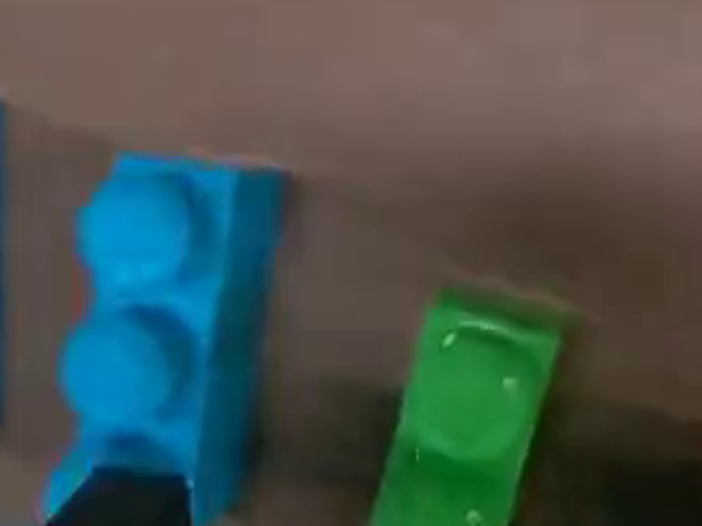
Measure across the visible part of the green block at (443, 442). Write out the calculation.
True span ~ 3.0 cm
Opposite edges: (394, 429), (526, 466)
Span in pixels = sqrt((526 - 394)**2 + (466 - 429)**2) = 137 px
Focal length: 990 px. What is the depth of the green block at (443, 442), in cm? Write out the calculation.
Distance from the camera = focal length * true span / span in pixels = 990 * 3.0 / 137 = 21.7 cm
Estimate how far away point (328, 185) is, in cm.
26.8
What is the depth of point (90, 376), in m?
0.22
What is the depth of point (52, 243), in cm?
28.1
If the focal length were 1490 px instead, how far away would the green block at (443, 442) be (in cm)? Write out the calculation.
Distance from the camera = focal length * true span / span in pixels = 1490 * 3.0 / 137 = 32.6 cm
